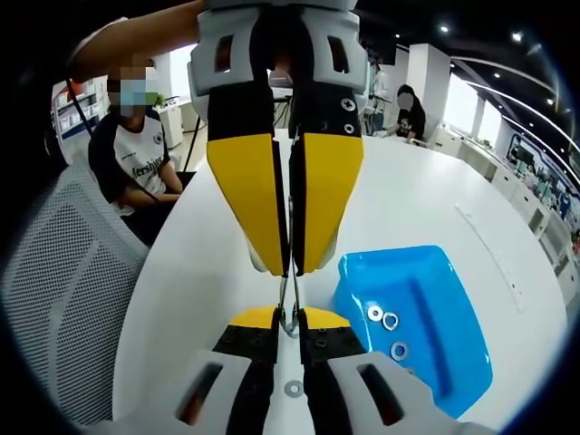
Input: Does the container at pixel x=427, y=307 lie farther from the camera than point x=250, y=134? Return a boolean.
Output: True
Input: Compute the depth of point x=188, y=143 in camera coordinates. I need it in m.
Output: 2.747 metres
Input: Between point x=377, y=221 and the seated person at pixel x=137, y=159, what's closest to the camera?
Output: Point x=377, y=221
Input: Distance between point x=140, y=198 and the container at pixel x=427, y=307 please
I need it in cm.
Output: 83.7 centimetres
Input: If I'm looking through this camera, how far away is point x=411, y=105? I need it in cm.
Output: 144.6 centimetres
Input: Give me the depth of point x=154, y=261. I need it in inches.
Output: 7.4 inches
